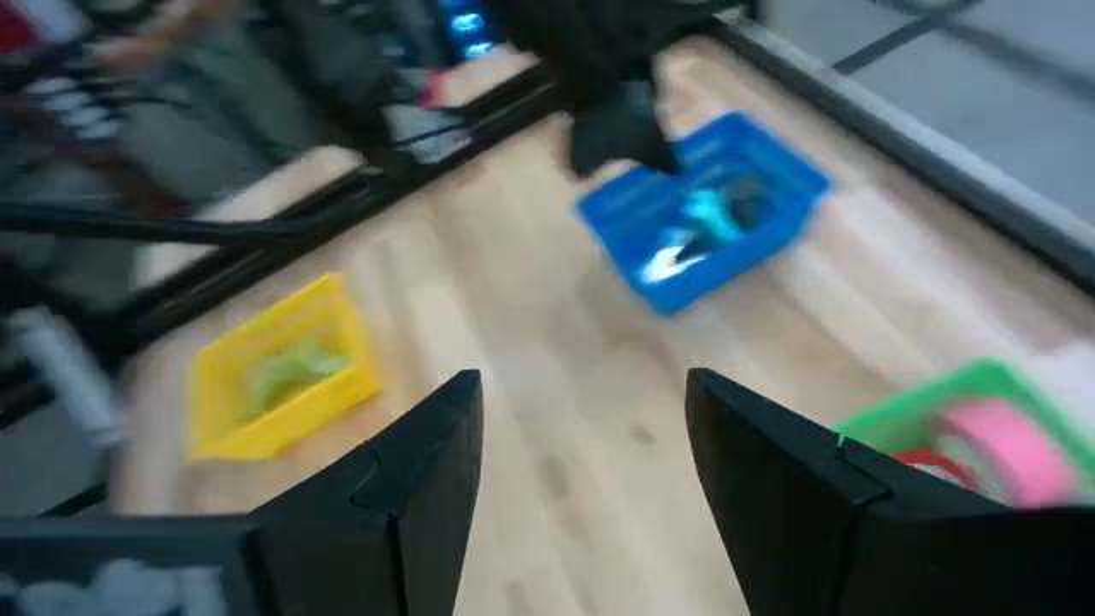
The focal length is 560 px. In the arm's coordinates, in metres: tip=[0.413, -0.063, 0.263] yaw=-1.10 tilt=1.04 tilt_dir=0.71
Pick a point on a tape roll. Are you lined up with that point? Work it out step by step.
Tape roll: at (1003, 449)
Going straight down, the gripper lands at: (742, 607)
Offset right in the picture ~ 0.136 m
Offset up in the picture ~ 0.052 m
Picture right, in the arm's axes = (cos(yaw), sin(yaw)) = (cos(-1.10), sin(-1.10)) = (0.454, -0.891)
Picture up, in the arm's axes = (-sin(yaw), cos(yaw)) = (0.891, 0.454)
Move = offset right * picture right + offset up * picture up = 0.136 * (0.454, -0.891) + 0.052 * (0.891, 0.454) = (0.108, -0.098) m
Target = tip + move = (0.413, -0.063) + (0.108, -0.098) = (0.521, -0.161) m
Distance to move = sqrt(0.108**2 + (-0.098)**2) = 0.146 m
Lined up (within 0.02 m)? 0.146 >= 0.02, so no
